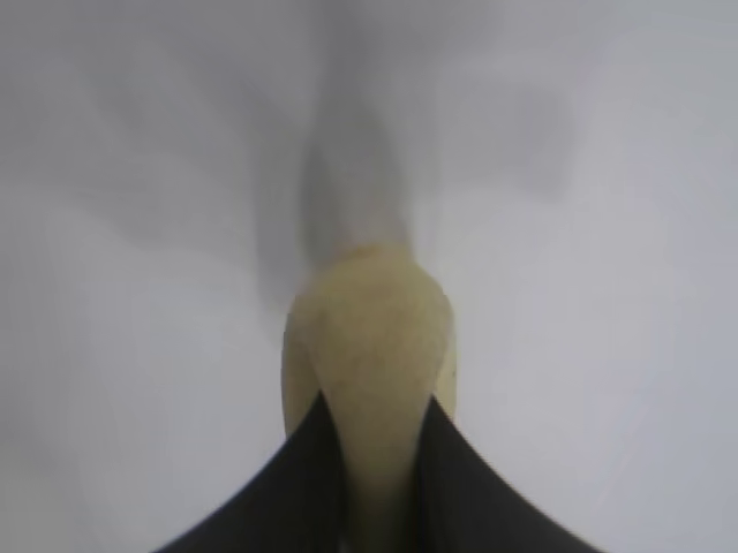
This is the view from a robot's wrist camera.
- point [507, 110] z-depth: 6 in
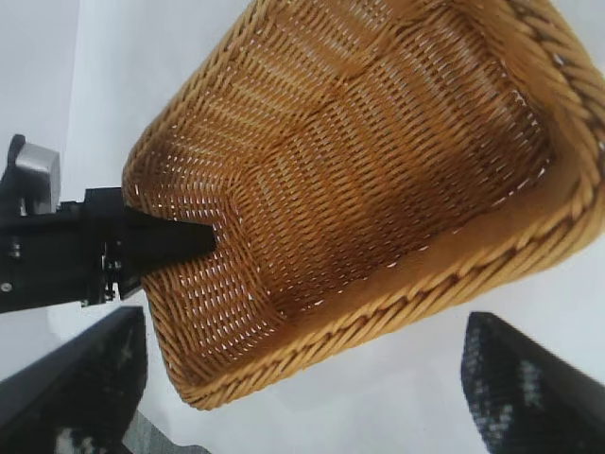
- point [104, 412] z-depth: 4 in
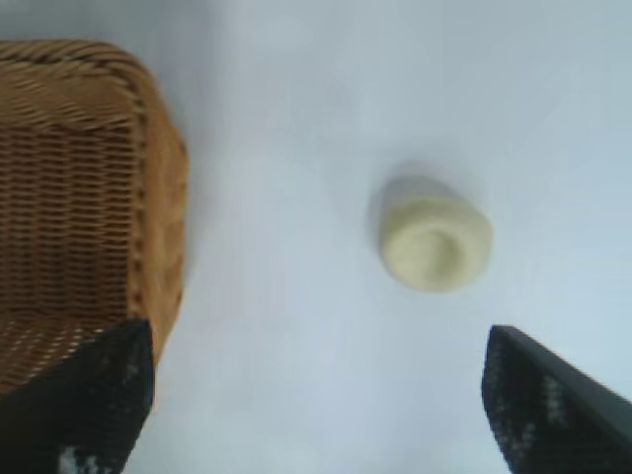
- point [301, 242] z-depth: 12 in
